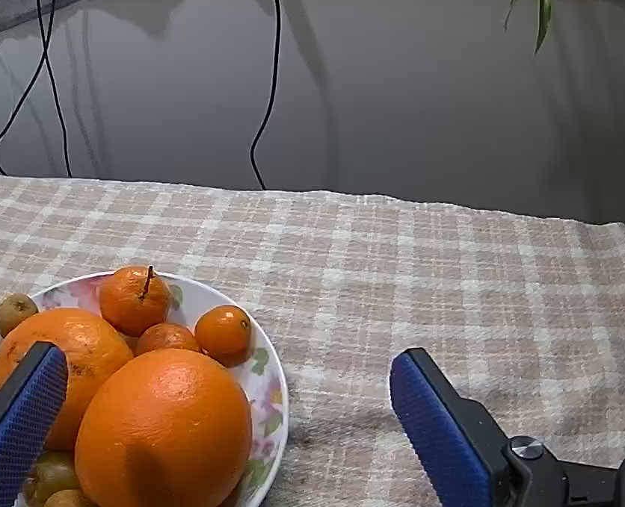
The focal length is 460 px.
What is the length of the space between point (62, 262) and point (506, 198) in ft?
1.562

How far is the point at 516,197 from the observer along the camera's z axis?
0.516 meters

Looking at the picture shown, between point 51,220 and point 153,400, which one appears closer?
point 153,400

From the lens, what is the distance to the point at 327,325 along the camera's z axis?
10.75 inches

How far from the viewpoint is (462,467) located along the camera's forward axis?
7.8 cm

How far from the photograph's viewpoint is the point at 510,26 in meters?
0.382

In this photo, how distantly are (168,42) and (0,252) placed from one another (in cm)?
27.6

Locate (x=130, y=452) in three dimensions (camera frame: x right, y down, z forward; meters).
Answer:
(-0.058, 0.069, 0.136)

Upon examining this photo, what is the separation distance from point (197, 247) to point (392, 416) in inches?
6.98

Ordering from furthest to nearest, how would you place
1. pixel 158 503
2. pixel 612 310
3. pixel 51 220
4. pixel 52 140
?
1. pixel 52 140
2. pixel 51 220
3. pixel 612 310
4. pixel 158 503

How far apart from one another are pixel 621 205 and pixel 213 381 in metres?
0.566

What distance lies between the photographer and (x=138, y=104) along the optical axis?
1.587ft

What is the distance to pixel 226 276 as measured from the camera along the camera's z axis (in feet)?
0.980

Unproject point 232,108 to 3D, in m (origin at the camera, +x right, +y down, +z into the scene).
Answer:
(-0.085, -0.158, 0.479)

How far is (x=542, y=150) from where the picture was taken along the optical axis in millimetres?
471

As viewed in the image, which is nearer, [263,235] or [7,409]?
[7,409]

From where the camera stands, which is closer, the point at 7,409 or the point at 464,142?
the point at 7,409

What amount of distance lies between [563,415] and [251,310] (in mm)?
199

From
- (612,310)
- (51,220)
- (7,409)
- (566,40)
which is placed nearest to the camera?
(7,409)

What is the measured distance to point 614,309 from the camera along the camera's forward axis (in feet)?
0.911

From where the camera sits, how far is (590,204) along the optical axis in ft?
1.658

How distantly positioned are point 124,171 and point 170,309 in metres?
0.381

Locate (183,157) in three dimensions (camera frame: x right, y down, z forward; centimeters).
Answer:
(-15.3, -11.5, 52.8)
